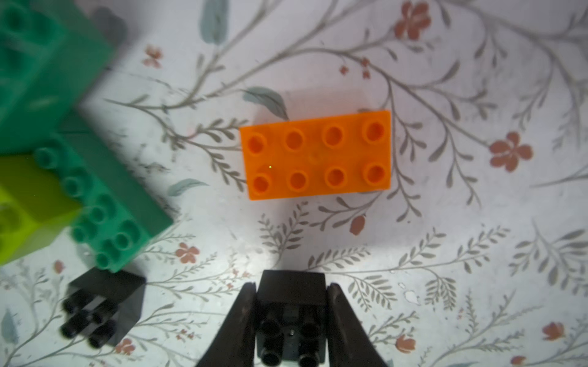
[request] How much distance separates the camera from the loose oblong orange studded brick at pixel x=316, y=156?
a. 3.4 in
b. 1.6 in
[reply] a
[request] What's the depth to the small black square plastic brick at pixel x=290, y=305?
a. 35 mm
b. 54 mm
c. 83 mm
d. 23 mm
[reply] c
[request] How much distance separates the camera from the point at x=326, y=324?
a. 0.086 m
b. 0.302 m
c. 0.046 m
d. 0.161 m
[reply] a
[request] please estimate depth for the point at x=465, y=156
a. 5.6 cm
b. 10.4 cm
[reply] b
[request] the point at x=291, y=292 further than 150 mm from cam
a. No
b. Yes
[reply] a
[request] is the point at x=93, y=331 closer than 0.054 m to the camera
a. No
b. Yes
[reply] a
